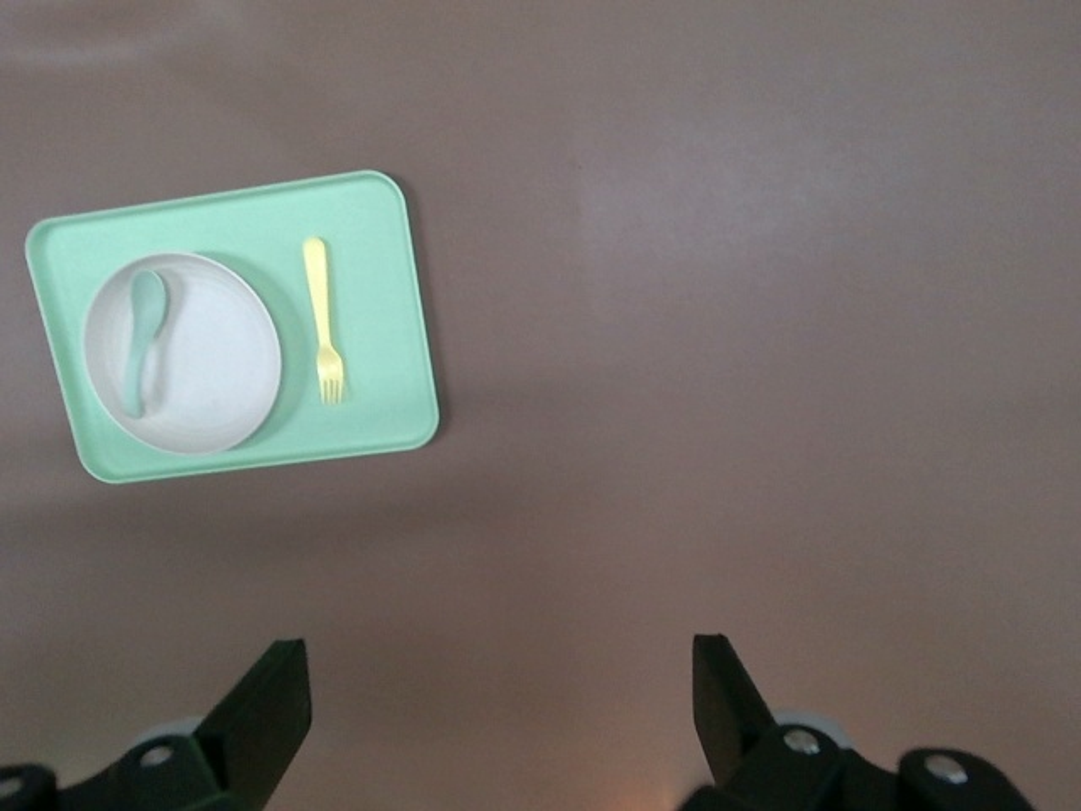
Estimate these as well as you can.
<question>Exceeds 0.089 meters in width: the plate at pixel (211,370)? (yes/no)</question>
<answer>yes</answer>
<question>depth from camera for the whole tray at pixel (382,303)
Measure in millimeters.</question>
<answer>628 millimeters, roughly.</answer>
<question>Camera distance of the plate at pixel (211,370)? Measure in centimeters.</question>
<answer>I'd say 64.7 centimeters.</answer>
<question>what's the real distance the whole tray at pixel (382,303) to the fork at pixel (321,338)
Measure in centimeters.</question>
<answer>About 7.0 centimeters, straight-line.</answer>
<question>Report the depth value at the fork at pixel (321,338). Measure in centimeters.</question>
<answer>About 63.6 centimeters.</answer>
